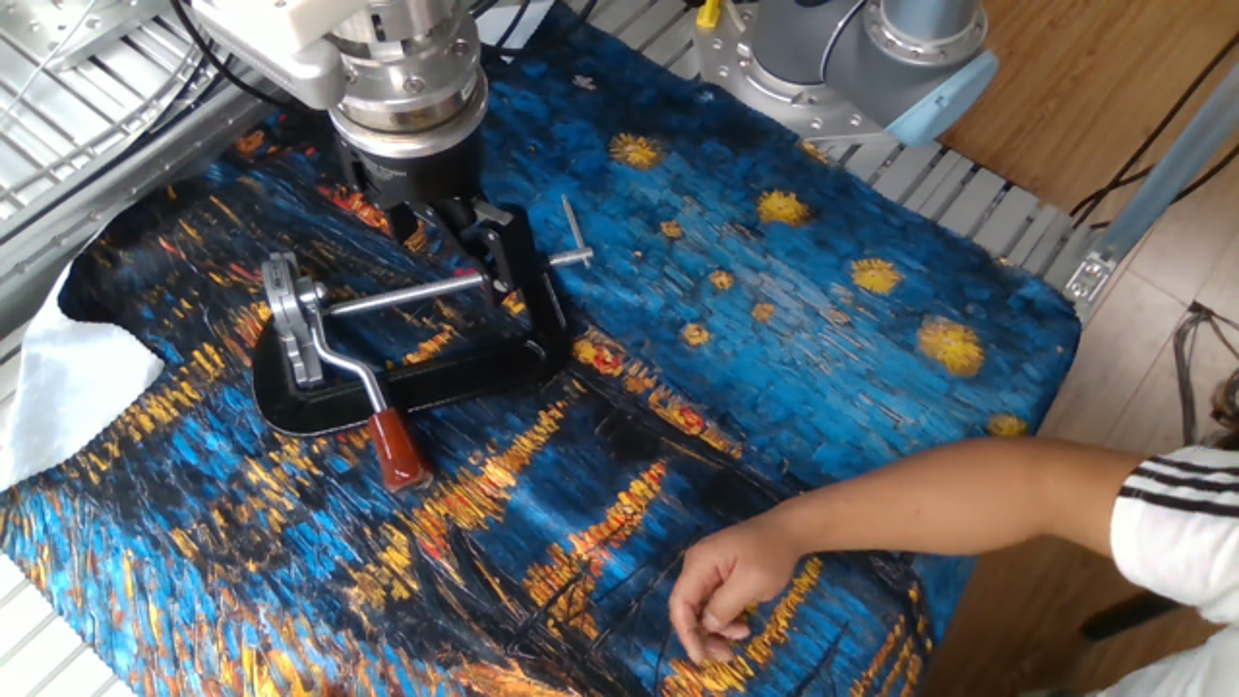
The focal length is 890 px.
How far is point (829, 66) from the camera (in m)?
0.918
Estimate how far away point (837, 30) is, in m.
0.896
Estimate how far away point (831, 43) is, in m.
0.903
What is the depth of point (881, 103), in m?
0.889
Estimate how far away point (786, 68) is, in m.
0.978
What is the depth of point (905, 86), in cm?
85.6
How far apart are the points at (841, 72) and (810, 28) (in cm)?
5.6
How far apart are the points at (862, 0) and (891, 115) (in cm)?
11.7
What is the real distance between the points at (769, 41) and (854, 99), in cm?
12.0
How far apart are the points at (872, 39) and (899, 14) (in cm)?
4.6
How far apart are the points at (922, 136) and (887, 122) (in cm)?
3.8
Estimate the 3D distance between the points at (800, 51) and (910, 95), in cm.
13.8
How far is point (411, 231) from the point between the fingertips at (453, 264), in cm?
4.4
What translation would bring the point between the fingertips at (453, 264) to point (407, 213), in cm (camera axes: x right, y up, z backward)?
-3.3, 3.6, 0.4
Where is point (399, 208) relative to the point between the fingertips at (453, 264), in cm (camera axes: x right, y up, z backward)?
-3.5, 3.8, 1.5
